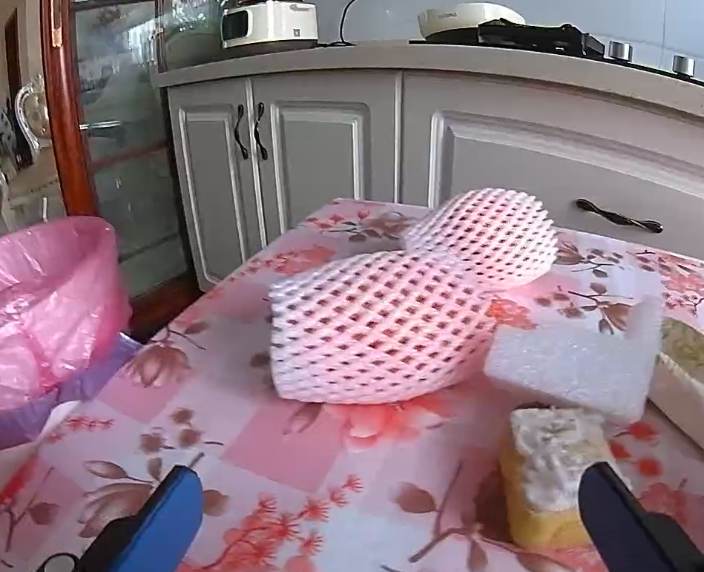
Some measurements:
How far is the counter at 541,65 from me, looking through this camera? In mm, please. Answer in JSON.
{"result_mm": 517}
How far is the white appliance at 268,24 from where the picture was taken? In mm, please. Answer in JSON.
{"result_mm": 1095}
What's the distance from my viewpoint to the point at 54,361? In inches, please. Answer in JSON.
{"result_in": 9.3}
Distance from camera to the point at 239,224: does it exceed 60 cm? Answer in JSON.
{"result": true}
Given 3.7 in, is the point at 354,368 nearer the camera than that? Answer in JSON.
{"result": false}
